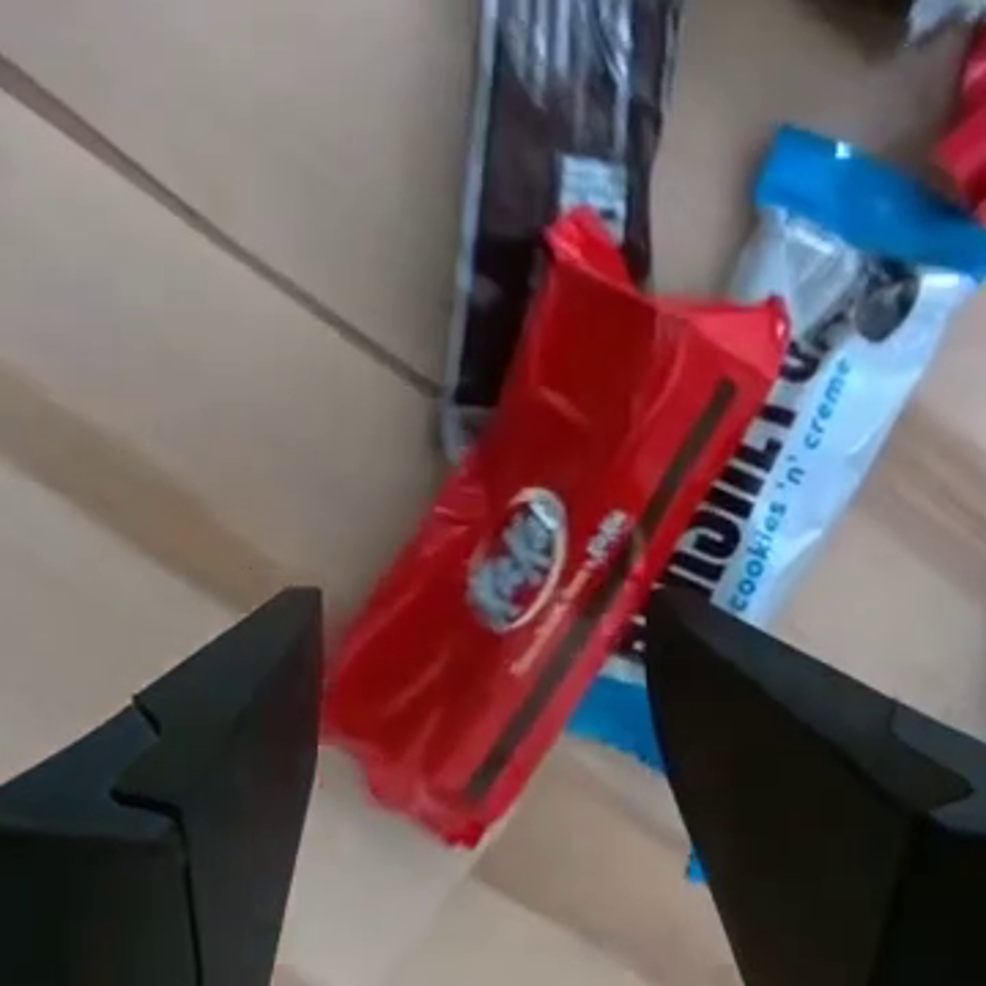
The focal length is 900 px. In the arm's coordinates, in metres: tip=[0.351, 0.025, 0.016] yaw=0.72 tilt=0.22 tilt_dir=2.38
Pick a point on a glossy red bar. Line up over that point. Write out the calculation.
Glossy red bar: pixel (551, 560)
Where the gripper would land: (505, 622)
Gap right in the image ≈ 0.006 m
Gap up in the image ≈ 0.008 m
Image right, in the arm's axes = (cos(yaw), sin(yaw)) = (cos(0.72), sin(0.72)) = (0.752, 0.659)
Image up, in the arm's axes = (-sin(yaw), cos(yaw)) = (-0.659, 0.752)
Move = gap right × image right + gap up × image up = 0.006 × (0.752, 0.659) + 0.008 × (-0.659, 0.752) = (-0.001, 0.010) m
Target = tip + move = (0.351, 0.025) + (-0.001, 0.010) = (0.350, 0.035) m
Length of the move = √((-0.001)² + 0.010²) = 0.010 m
Already lined up (within 0.02 m)? 0.010 < 0.02, so yes
